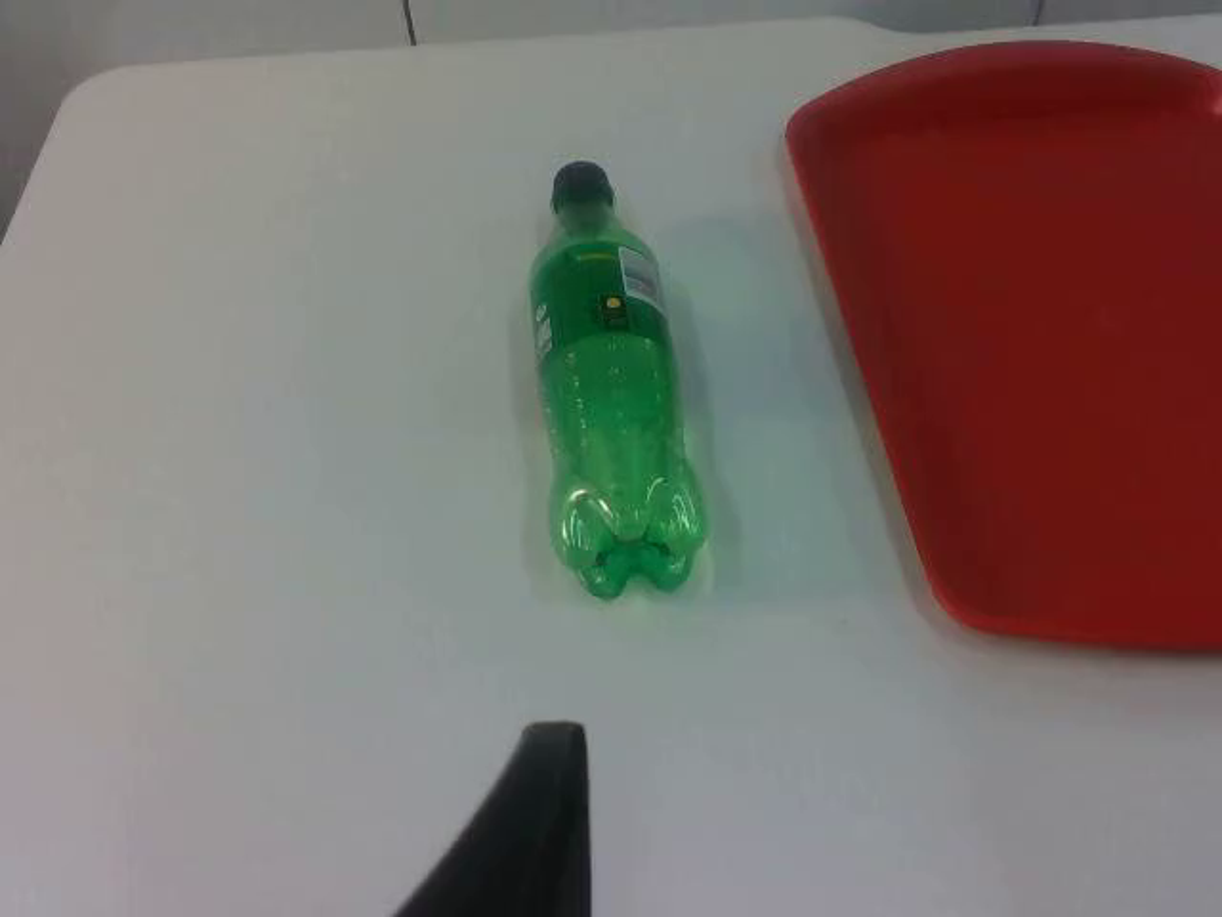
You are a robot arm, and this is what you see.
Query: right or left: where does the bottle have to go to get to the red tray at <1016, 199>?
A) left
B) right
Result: B
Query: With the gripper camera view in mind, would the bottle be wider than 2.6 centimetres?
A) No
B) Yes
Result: B
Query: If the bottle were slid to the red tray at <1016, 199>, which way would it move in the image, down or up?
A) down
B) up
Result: B
